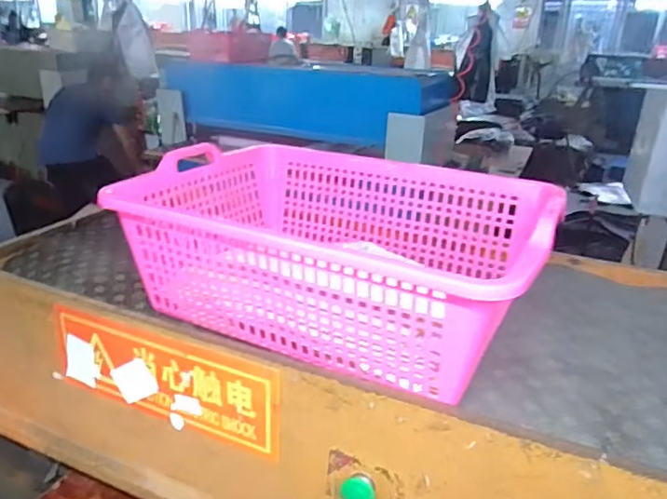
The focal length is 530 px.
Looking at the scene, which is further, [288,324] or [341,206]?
[341,206]

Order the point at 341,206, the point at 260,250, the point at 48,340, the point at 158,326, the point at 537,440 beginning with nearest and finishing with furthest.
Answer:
the point at 537,440 → the point at 260,250 → the point at 158,326 → the point at 48,340 → the point at 341,206

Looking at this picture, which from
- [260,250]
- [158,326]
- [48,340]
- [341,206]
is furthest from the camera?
[341,206]

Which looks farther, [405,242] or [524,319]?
[405,242]

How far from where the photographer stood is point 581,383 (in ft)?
1.987

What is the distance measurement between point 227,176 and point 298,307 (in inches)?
13.86

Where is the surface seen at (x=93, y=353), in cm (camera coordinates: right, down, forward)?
(-32.5, 14.1, 72.5)

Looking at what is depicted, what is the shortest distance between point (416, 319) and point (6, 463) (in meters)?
0.850

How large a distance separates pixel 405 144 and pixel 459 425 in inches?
91.88

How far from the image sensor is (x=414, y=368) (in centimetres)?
53.7

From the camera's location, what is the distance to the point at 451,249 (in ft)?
2.663

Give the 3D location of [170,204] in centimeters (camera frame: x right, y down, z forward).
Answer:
(-22.7, -6.3, 74.2)

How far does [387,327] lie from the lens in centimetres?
52.6

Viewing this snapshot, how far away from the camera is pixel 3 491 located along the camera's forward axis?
89.6 centimetres

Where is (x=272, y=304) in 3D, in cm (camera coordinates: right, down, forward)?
(-6.8, 6.2, 59.4)

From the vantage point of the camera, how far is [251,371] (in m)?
0.615

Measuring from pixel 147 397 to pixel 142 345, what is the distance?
80mm

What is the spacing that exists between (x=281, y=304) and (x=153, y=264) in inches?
7.33

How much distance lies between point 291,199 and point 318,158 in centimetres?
8.7

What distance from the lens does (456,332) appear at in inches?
19.16

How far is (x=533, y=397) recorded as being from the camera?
1.893 ft

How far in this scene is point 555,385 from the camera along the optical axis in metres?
0.600
